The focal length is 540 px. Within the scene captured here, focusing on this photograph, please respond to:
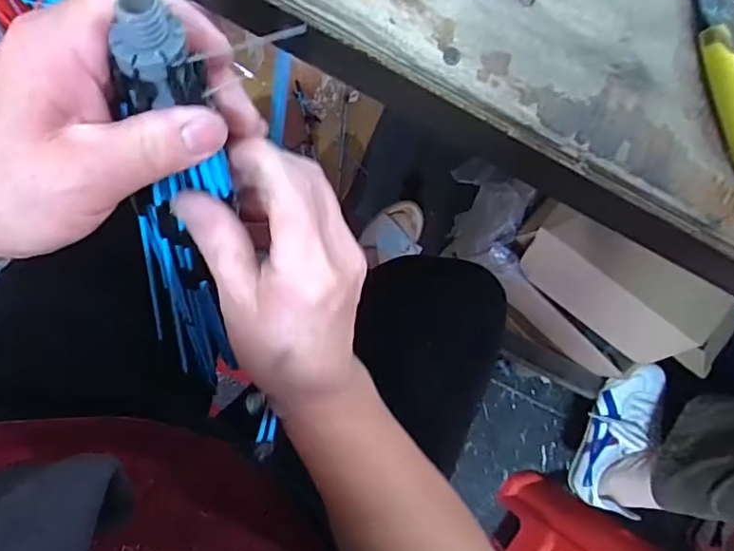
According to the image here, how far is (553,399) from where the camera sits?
3.867 ft

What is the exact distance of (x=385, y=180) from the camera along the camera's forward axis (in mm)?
1112

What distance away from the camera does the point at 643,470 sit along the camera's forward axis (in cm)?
84.5

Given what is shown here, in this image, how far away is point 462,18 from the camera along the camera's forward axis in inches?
10.94

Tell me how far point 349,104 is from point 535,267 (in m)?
0.497

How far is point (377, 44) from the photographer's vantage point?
26.9cm

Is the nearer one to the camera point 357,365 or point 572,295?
point 357,365

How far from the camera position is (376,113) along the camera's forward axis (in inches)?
43.26

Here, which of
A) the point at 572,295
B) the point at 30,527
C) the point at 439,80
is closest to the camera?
the point at 30,527

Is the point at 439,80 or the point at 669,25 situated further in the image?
the point at 669,25

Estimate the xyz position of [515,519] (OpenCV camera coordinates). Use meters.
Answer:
(0.272, 0.467, 1.033)

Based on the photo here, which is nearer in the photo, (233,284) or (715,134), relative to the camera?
(233,284)

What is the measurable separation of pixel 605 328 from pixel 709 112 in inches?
23.43

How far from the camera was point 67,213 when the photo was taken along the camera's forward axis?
163mm

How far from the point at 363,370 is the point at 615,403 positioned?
81.3 centimetres

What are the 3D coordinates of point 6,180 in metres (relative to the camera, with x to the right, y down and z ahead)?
(-0.112, -0.029, 0.155)

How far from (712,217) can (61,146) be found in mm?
304

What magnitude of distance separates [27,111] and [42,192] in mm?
24

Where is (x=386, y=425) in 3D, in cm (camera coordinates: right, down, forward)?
(0.8, 7.7, 27.3)

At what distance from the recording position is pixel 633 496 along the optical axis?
844 mm

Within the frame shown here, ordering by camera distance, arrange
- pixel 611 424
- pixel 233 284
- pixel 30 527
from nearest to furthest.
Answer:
pixel 30 527 < pixel 233 284 < pixel 611 424

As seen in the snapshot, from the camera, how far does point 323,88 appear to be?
3.580 ft

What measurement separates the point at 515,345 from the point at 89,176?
0.902 metres
